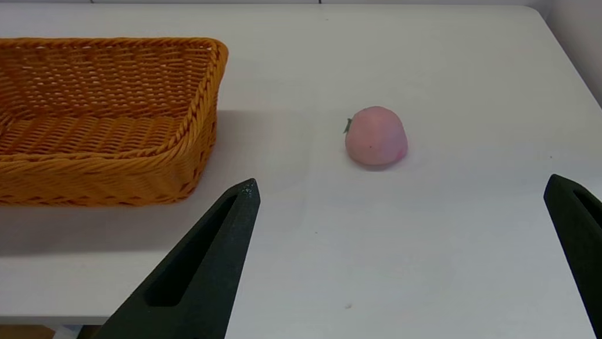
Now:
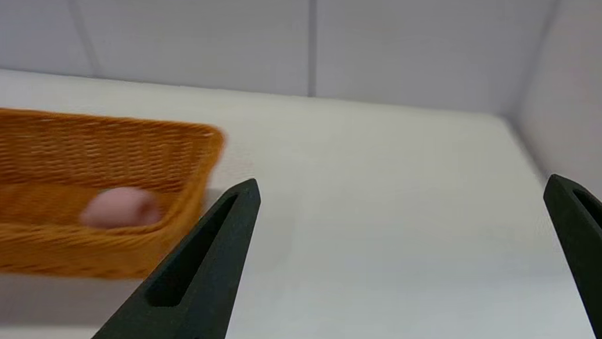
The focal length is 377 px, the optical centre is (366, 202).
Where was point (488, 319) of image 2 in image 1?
[515, 224]
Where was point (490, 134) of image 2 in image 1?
[519, 28]
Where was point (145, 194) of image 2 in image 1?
[155, 119]
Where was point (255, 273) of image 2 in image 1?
[273, 191]
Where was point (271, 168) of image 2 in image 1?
[280, 84]
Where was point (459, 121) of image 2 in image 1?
[484, 17]
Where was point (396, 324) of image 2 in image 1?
[418, 233]
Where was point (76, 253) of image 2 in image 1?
[94, 181]
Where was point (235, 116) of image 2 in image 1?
[238, 31]
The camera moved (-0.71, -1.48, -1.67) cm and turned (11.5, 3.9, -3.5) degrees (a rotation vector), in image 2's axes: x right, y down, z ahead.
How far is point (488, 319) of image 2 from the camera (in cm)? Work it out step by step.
Same point in image 1: (515, 224)
Lens distortion: small
With the camera's turn undone = (515, 224) rotated by (-11.5, -3.9, 3.5) degrees = (487, 309)
Parallax in y = 309 - 319 = -10 px
Pixels from centre = 309 - 202 = 107 px
Depth = (focal length * move down - pixels from centre * move ahead) / parallax = (377 * (-1.48) - 107 * (-1.67)) / (-10) = (-557.96 - (-178.69)) / (-10) = -379.27 / (-10) = 37.9 cm
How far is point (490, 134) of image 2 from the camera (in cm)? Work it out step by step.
Same point in image 1: (519, 28)
Lens distortion: small
With the camera's turn undone = (519, 28) rotated by (-11.5, -3.9, 3.5) degrees = (488, 124)
Parallax in y = 124 - 134 = -10 px
Pixels from centre = 124 - 202 = -78 px
Depth = (focal length * move down - pixels from centre * move ahead) / parallax = (377 * (-1.48) - (-78) * (-1.67)) / (-10) = (-557.96 - 130.26) / (-10) = -688.22 / (-10) = 68.8 cm
